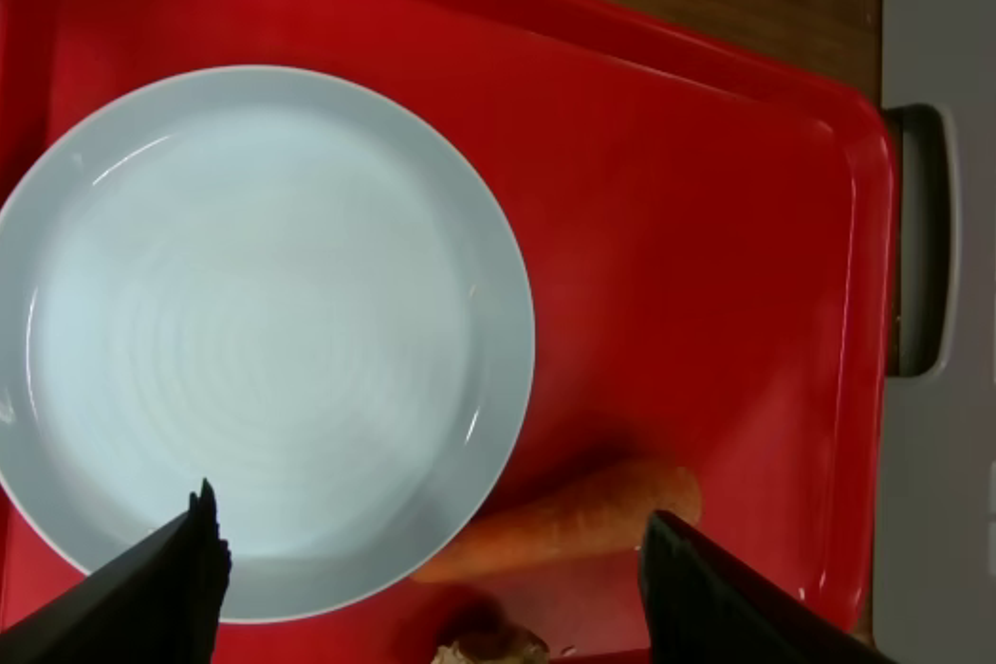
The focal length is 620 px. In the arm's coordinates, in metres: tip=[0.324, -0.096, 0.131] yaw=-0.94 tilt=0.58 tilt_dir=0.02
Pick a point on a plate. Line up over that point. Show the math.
Plate: at (249, 321)
Spot straight below the gripper: (296, 418)
Error right in the picture ≈ -0.018 m
Error up in the picture ≈ 0.035 m
Picture right, in the arm's axes = (cos(yaw), sin(yaw)) = (cos(-0.94), sin(-0.94)) = (0.590, -0.808)
Picture up, in the arm's axes = (-sin(yaw), cos(yaw)) = (0.808, 0.590)
Move = error right × picture right + error up × picture up = -0.018 × (0.590, -0.808) + 0.035 × (0.808, 0.590) = (0.018, 0.035) m
New position = tip + move = (0.324, -0.096) + (0.018, 0.035) = (0.342, -0.061) m
Length of the move = √(0.018² + 0.035²) = 0.039 m
Lined up before the move (within 0.02 m)? 0.039 ≥ 0.02, so no
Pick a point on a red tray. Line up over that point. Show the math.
Red tray: at (683, 162)
Spot straight below the gripper: (296, 418)
Error right in the picture ≈ 0.179 m
Error up in the picture ≈ 0.114 m
Picture right, in the arm's axes = (cos(yaw), sin(yaw)) = (cos(-0.94), sin(-0.94)) = (0.590, -0.808)
Picture up, in the arm's axes = (-sin(yaw), cos(yaw)) = (0.808, 0.590)
Move = error right × picture right + error up × picture up = 0.179 × (0.590, -0.808) + 0.114 × (0.808, 0.590) = (0.198, -0.077) m
New position = tip + move = (0.324, -0.096) + (0.198, -0.077) = (0.522, -0.173) m
Length of the move = √(0.198² + (-0.077)²) = 0.212 m
Lined up before the move (within 0.02 m)? 0.212 ≥ 0.02, so no
